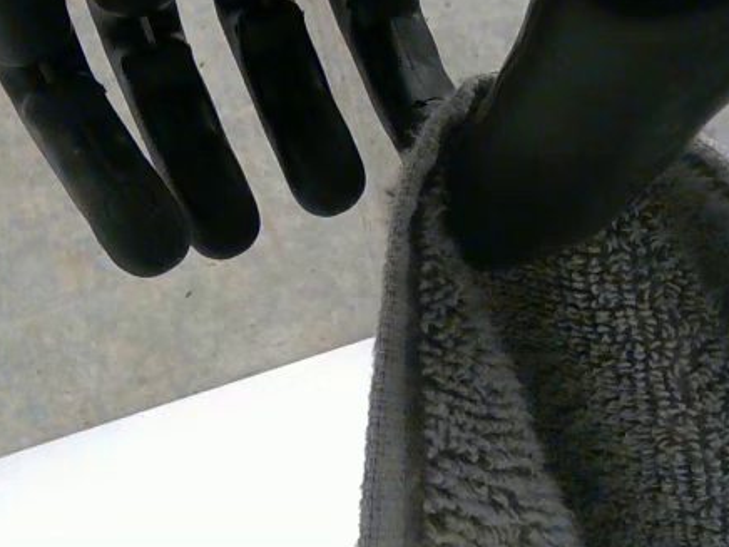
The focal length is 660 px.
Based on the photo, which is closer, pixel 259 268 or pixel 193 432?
pixel 193 432

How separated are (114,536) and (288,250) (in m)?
0.353

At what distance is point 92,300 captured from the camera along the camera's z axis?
24.50 inches

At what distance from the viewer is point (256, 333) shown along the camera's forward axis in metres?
0.676

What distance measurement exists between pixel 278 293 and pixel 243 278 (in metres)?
0.040

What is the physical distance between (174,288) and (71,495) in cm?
23.3

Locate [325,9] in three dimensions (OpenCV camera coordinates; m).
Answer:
(-0.041, -0.276, 0.677)

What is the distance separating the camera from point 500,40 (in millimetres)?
745

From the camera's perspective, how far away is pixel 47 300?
60.9cm

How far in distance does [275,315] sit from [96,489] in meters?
0.262

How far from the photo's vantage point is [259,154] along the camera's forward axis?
665mm

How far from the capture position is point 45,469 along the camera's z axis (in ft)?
1.767

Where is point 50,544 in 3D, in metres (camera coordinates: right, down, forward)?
(-0.195, 0.169, 0.399)

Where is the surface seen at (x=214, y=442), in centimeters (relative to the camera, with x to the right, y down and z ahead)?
(-11.6, 13.1, 50.4)

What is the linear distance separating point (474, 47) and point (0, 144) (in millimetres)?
500

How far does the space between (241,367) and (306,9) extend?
37.7 cm

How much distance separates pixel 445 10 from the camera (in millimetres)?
720

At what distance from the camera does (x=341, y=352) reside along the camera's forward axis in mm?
686

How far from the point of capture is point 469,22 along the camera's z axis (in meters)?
0.730
